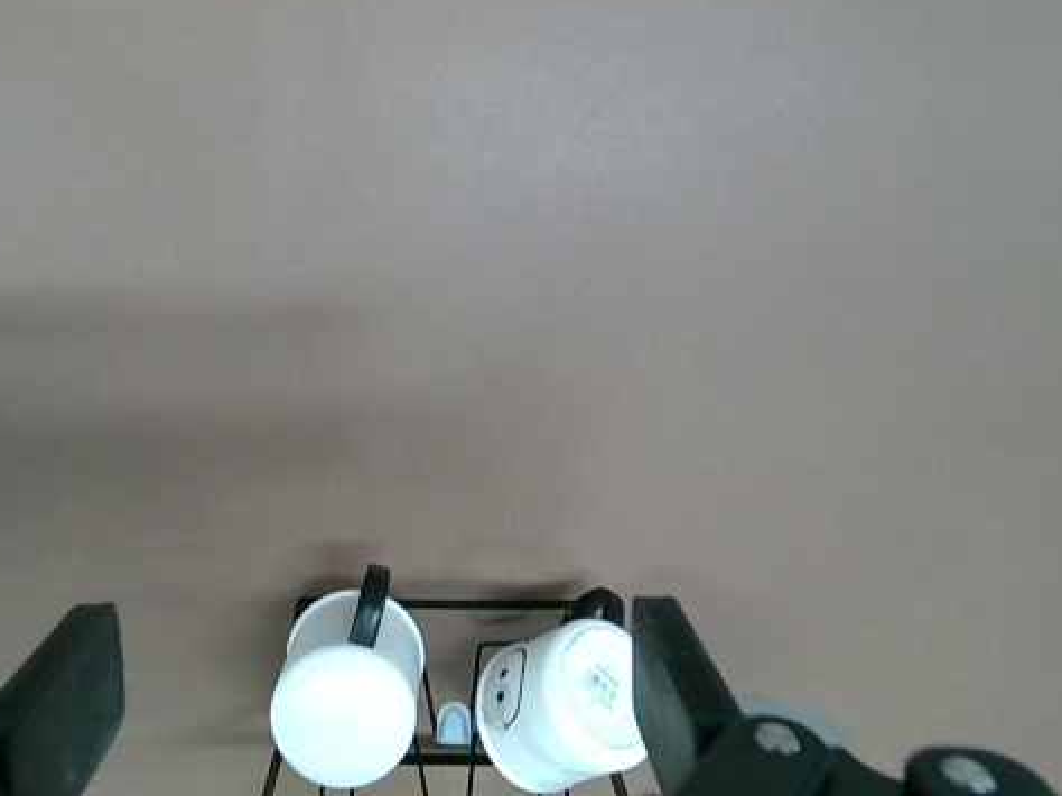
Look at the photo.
More than 0.2 m wide: is that true of the cup at (348, 687)? Return a boolean.
false
